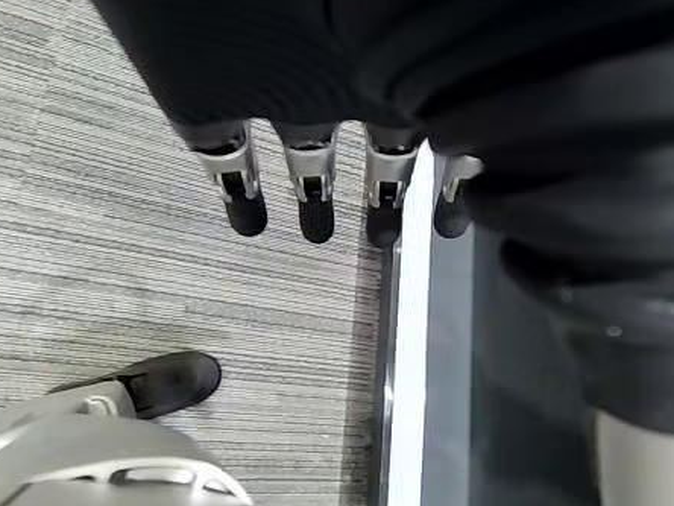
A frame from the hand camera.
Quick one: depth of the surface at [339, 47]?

6.9 cm

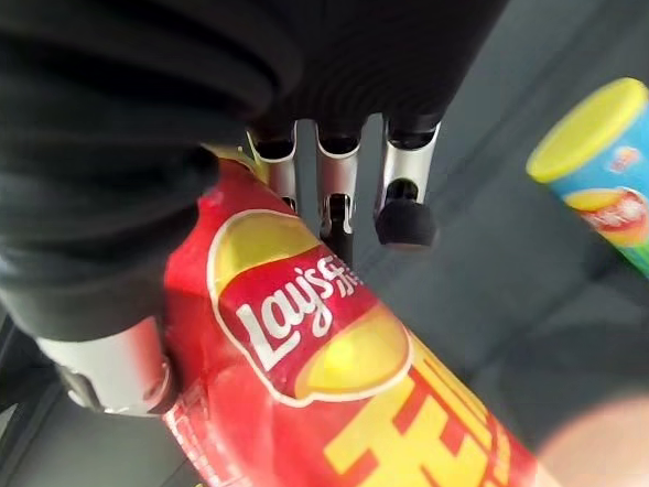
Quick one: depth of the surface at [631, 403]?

28.0 cm

